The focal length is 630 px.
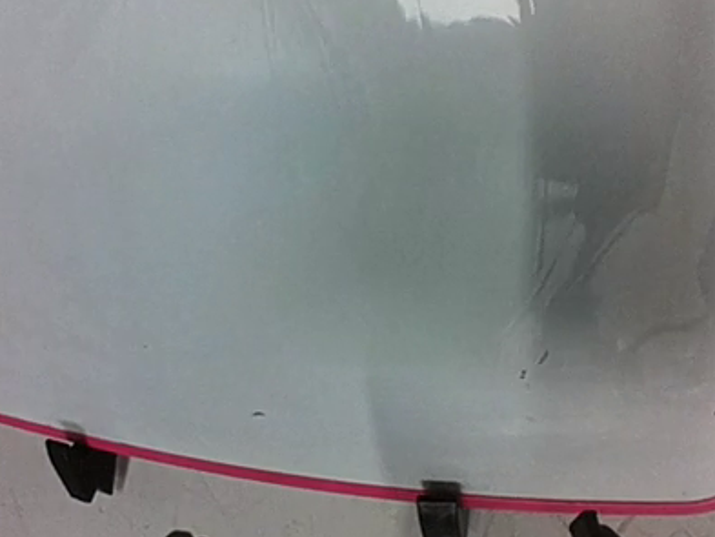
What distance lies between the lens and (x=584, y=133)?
124 millimetres

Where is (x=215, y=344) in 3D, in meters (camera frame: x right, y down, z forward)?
(-0.044, 0.024, 0.191)

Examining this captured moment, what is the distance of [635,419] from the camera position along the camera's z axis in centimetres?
15.9

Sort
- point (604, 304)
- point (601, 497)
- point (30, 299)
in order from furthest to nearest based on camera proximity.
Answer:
1. point (30, 299)
2. point (601, 497)
3. point (604, 304)

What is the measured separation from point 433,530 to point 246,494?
3.52 inches

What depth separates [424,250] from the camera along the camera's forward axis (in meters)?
0.151

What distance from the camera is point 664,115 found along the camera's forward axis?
0.116m

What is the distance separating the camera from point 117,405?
0.741 feet

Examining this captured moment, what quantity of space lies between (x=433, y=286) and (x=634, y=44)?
0.075m

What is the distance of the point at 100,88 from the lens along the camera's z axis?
15.6cm

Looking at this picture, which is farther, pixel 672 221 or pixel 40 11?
pixel 40 11

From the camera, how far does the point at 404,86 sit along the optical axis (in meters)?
0.131

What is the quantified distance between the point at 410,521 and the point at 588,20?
0.602 ft

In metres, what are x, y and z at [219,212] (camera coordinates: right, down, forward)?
(-0.037, -0.015, 0.164)

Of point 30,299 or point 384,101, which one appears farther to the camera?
point 30,299

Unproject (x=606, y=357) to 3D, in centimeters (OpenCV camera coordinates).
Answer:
(6.4, 2.3, 15.1)

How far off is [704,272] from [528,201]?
0.046 metres

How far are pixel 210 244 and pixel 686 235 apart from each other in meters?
0.123

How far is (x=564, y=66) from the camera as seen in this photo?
4.64 inches

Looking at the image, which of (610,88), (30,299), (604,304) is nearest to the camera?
(610,88)

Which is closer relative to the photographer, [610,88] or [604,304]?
[610,88]

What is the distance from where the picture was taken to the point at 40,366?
0.229m

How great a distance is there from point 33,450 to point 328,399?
0.650ft
